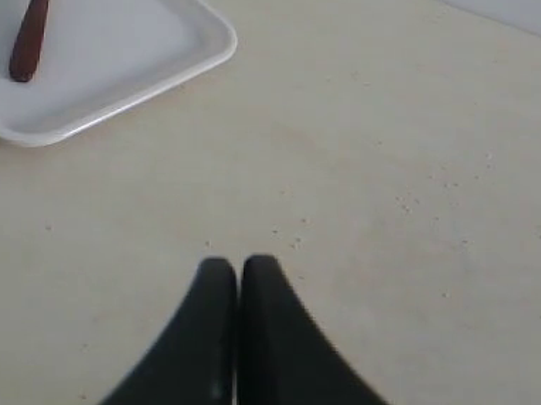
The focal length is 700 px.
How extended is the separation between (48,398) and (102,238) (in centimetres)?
8.3

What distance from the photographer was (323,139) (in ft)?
1.492

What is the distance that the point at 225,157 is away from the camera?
41.4 cm

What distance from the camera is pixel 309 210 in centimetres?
41.1

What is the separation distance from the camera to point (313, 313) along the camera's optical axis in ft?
1.203

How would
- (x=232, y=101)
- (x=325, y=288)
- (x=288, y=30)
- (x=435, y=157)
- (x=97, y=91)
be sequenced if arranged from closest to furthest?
1. (x=325, y=288)
2. (x=97, y=91)
3. (x=232, y=101)
4. (x=435, y=157)
5. (x=288, y=30)

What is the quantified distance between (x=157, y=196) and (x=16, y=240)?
78mm

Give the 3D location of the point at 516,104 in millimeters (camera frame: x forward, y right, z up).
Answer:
(564, 196, 79)

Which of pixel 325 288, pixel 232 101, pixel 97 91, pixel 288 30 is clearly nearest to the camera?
pixel 325 288

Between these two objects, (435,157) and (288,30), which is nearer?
(435,157)

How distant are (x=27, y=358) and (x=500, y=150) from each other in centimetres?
35.9

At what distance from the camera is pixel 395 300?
1.284ft

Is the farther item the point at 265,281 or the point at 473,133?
the point at 473,133

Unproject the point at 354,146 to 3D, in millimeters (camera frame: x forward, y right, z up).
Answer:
(462, 56, 37)

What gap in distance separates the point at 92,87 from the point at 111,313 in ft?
0.492

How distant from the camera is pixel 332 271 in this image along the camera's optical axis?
38.8 cm

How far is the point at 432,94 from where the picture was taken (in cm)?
53.2

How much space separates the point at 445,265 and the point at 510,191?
0.102 m

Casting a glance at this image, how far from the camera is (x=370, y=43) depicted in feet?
1.798

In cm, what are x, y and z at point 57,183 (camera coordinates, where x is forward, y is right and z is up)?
(36.1, -11.1, 1.0)

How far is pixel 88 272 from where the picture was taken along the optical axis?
0.335m

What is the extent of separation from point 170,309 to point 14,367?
0.243 feet

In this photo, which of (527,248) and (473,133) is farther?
(473,133)
